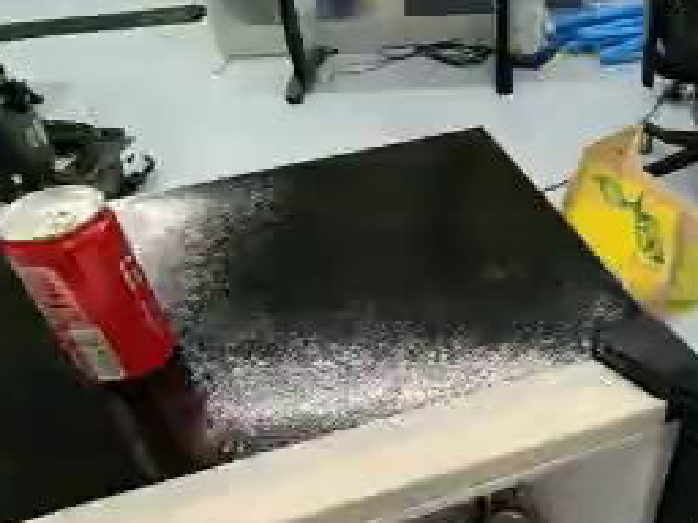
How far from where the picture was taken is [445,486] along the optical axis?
1.065ft

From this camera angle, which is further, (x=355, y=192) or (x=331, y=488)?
(x=355, y=192)

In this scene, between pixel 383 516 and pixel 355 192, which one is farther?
pixel 355 192

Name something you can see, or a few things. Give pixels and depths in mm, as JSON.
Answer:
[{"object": "fridge", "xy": [241, 478], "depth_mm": 341}]

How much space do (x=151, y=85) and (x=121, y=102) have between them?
7.60 inches

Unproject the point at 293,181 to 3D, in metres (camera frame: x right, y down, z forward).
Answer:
(-0.045, -0.064, 0.617)

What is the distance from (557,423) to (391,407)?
9.5 centimetres

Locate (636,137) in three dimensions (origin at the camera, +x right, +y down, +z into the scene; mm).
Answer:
(762, -330, 1744)

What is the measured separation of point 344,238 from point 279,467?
0.224 meters

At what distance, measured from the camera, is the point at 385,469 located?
12.96 inches

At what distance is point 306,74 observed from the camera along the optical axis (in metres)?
3.167

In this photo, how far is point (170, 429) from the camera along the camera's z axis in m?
0.382

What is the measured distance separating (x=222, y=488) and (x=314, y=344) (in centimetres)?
11.8

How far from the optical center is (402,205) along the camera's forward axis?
55.8 centimetres

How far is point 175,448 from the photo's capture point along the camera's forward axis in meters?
0.370

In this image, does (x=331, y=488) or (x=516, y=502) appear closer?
(x=331, y=488)

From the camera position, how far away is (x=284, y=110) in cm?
301.0

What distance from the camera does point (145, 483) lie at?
0.352 m
